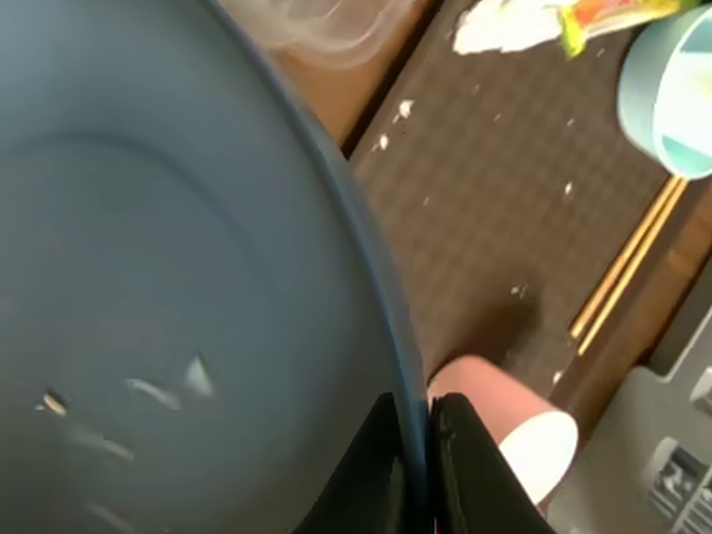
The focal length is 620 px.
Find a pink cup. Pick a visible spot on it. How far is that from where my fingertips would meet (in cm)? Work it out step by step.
Where the fingertips would meet: pixel (408, 425), depth ≈ 9.5 cm
Pink cup: pixel (534, 431), depth ≈ 37.5 cm
Forward = object depth - fingertip depth = 37.5 - 9.5 = 28.0 cm
Right of the fingertips ≈ 7.4 cm
Down from the fingertips ≈ 10.3 cm
Straight-line distance = √(forward² + right² + down²) = √(28.0² + 7.4² + 10.3²) = 30.7 cm
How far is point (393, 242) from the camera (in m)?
0.375
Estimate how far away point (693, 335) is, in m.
0.540
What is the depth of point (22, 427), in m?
0.140
